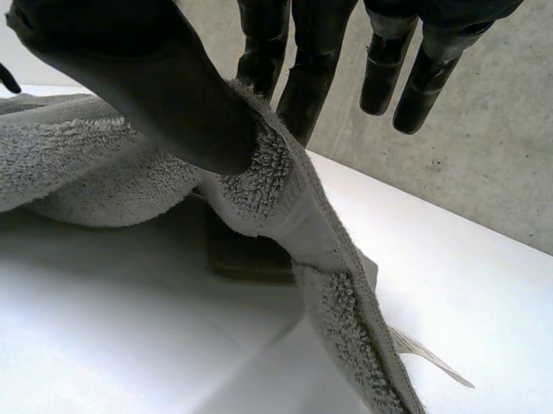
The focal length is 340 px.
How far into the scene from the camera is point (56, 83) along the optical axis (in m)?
0.791

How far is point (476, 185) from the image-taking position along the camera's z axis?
61.2 cm

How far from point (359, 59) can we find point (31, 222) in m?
0.622

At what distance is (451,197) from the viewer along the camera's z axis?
0.641 m

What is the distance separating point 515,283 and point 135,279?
0.480m

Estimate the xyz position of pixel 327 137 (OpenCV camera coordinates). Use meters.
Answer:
(0.121, -0.149, 0.760)

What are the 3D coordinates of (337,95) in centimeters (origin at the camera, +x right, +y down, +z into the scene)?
(13.6, -23.2, 72.5)

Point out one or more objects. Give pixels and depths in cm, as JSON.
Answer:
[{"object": "white label", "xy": [429, 355], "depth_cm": 30.4}]

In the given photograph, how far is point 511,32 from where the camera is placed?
21.11 inches

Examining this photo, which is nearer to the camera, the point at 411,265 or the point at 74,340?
the point at 74,340

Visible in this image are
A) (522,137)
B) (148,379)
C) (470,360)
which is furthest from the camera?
(522,137)

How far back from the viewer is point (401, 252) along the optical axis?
1.515 feet

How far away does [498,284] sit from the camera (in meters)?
0.447

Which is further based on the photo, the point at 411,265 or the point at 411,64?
the point at 411,64

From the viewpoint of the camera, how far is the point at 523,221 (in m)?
0.584

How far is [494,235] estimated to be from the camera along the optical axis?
1.931 ft

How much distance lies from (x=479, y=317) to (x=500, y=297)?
0.071 metres

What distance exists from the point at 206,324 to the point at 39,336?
0.367 ft
